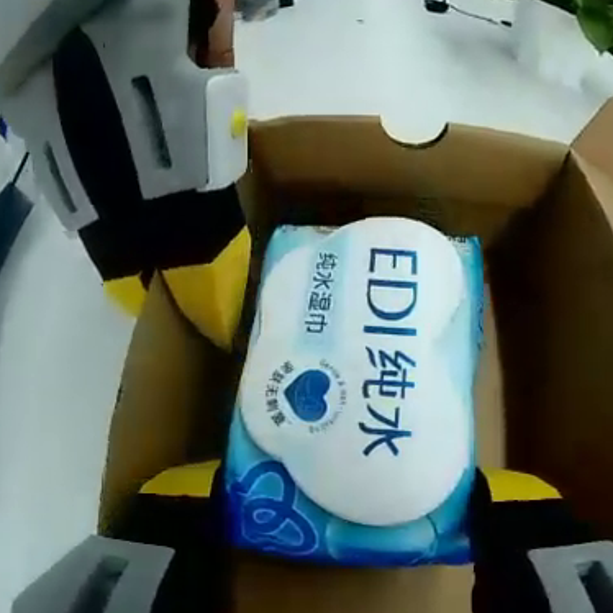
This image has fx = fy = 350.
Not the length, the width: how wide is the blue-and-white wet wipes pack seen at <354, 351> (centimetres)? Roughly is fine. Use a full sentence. The real-world width of the blue-and-white wet wipes pack seen at <354, 351> is close to 7 cm.
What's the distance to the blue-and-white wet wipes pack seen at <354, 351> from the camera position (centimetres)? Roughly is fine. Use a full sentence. From where the picture was taken, the blue-and-white wet wipes pack seen at <354, 351> is about 11 cm away.
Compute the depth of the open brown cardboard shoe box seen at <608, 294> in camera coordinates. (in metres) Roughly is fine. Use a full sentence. Seen from the camera, the open brown cardboard shoe box seen at <608, 294> lies at a depth of 0.10 m.
